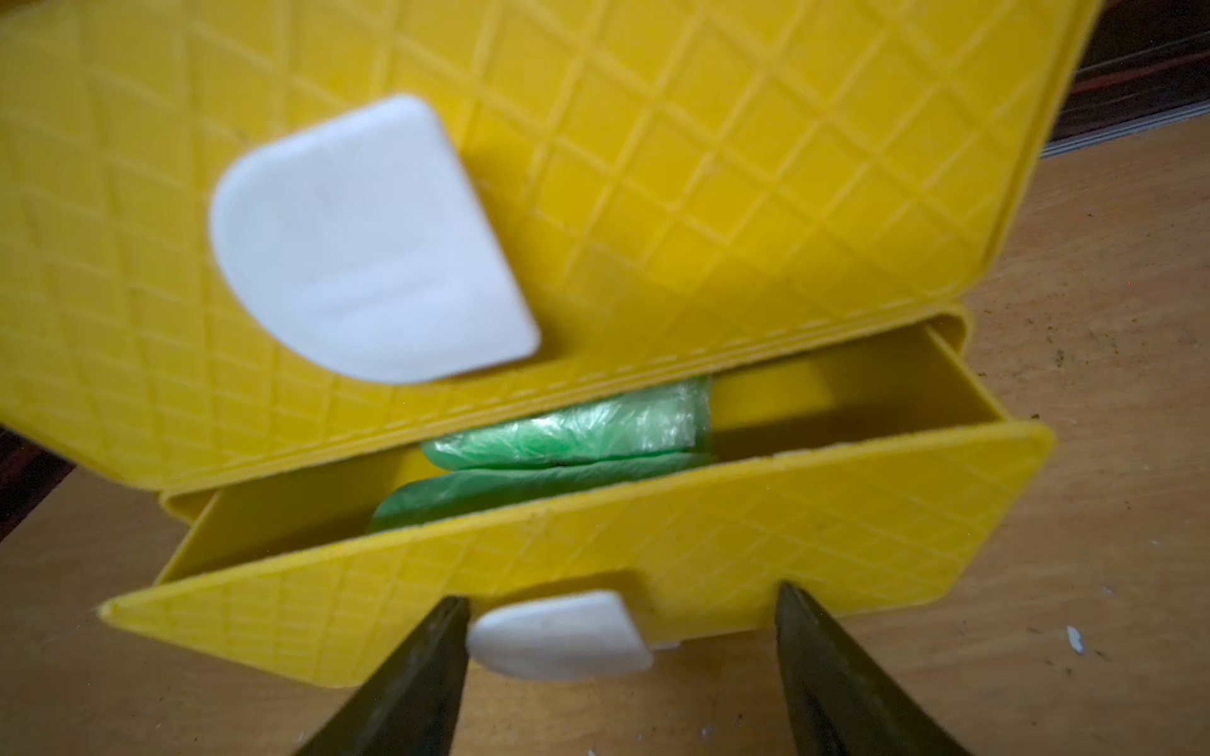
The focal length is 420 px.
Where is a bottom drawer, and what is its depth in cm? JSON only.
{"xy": [334, 589], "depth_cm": 9.0}
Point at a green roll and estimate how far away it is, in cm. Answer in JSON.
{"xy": [556, 445], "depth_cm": 10.6}
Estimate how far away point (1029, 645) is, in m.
0.157
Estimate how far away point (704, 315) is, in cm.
7.4
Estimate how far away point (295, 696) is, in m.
0.216
